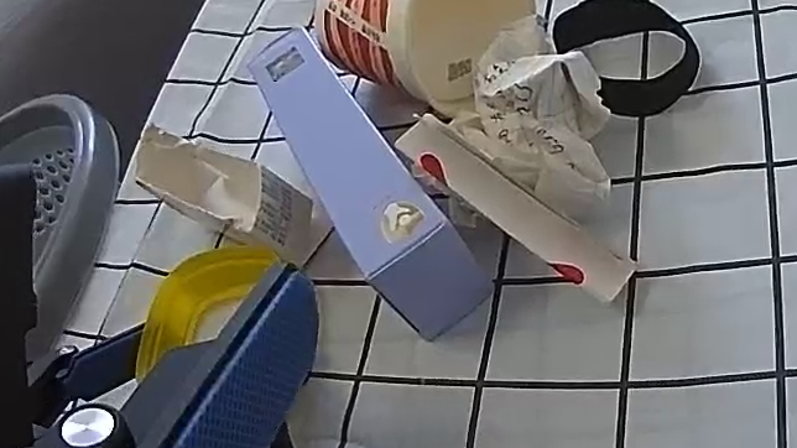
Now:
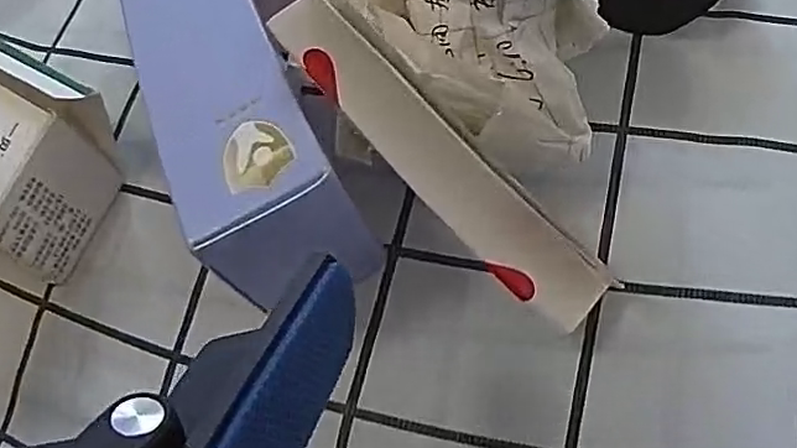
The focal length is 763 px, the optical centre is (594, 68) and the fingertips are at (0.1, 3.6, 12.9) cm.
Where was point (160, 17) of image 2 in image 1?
[325, 159]
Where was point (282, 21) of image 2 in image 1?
[404, 141]
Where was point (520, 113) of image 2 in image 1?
[558, 171]
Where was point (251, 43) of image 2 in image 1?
[389, 163]
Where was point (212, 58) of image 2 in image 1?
[365, 173]
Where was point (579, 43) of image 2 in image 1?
[594, 127]
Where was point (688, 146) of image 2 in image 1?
[681, 180]
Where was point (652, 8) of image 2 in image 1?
[639, 95]
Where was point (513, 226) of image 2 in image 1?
[565, 240]
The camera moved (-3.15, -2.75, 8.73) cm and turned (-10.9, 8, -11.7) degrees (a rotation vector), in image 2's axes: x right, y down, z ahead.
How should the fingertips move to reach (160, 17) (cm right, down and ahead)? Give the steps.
In image 1: (325, 159)
Lens distortion: too large to triangulate
Estimated depth ~ 15.1 cm
Right of the camera ~ -9.8 cm
Down from the camera ~ -1.1 cm
From the fingertips = (right, down, depth) - fingertips = (-9.8, -1.1, 15.1) - (0.1, 3.6, 12.9) = (-9.9, -4.7, 2.2) cm
Between the fingers? no
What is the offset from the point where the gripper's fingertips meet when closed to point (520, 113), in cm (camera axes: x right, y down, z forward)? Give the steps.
In image 1: (558, 171)
Lens distortion: small
With the camera's turn undone = (558, 171) rotated by (10.9, -8, 11.7) degrees = (445, 6)
Parallax in y = 6 - 113 = -107 px
Pixels from centre = 6 - 68 = -62 px
Depth = (focal length * move down - pixels from centre * move ahead) / parallax = (763 * (-2.75) - (-62) * 8.73) / (-107) = (-2098.25 - (-541.26)) / (-107) = -1556.99 / (-107) = 14.6 cm
Right of the camera = (x - centre x) * depth / focal length = (520 - 594) * 14.6 / 763 = -1.4 cm
Down from the camera = (y - centre y) * depth / focal length = (113 - 68) * 14.6 / 763 = 0.9 cm
From the fingertips = (right, down, depth) - fingertips = (-1.4, 0.9, 14.6) - (0.1, 3.6, 12.9) = (-1.5, -2.7, 1.7) cm
Between the fingers? no
